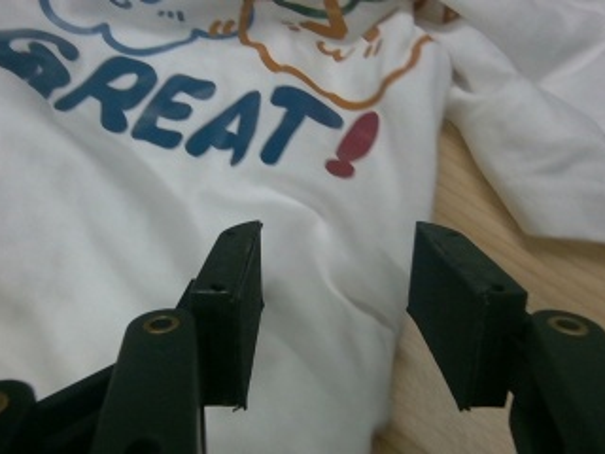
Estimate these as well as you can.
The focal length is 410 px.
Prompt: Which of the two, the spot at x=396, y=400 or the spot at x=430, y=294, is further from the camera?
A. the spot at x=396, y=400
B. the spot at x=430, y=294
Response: A

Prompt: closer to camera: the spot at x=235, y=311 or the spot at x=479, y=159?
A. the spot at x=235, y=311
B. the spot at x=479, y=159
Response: A

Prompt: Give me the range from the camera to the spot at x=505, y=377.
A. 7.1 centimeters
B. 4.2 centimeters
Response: A

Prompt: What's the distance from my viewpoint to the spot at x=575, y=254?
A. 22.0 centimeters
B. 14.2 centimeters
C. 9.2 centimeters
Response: B

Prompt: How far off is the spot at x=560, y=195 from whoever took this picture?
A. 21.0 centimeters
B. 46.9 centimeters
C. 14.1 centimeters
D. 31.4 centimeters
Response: C

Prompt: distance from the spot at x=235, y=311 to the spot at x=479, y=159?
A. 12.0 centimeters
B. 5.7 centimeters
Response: A

